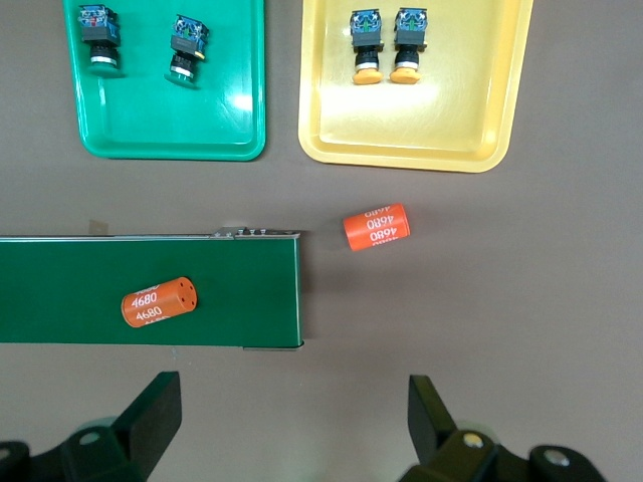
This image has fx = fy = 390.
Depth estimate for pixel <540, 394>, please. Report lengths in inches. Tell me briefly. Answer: Pixel <540, 394> sits about 23.2 in away.
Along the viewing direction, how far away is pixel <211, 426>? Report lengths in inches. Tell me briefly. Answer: 25.3 in, roughly.
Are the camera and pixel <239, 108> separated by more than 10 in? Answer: yes
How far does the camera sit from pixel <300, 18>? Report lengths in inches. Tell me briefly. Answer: Roughly 19.3 in from the viewpoint.
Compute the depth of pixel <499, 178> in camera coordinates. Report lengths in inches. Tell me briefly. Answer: Its depth is about 20.4 in.
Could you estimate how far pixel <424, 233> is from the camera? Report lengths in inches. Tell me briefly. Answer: Roughly 21.4 in.
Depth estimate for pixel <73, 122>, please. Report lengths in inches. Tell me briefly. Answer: It's 21.2 in away.
